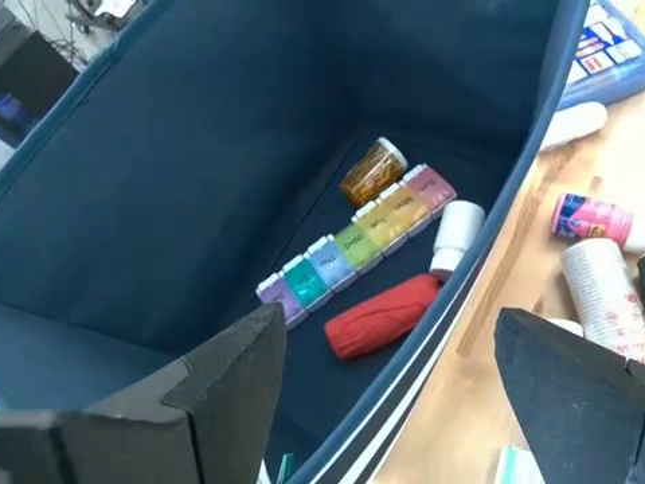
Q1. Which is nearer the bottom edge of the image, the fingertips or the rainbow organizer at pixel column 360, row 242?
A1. The fingertips

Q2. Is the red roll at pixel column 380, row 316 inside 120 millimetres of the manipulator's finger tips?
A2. No

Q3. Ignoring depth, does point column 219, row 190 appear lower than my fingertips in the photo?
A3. No

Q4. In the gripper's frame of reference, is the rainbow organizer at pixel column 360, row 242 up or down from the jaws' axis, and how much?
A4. Down by 9 centimetres

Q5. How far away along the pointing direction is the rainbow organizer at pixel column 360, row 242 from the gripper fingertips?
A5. 32 centimetres

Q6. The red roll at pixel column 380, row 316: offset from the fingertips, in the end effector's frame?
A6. Right by 2 centimetres / down by 14 centimetres / forward by 25 centimetres

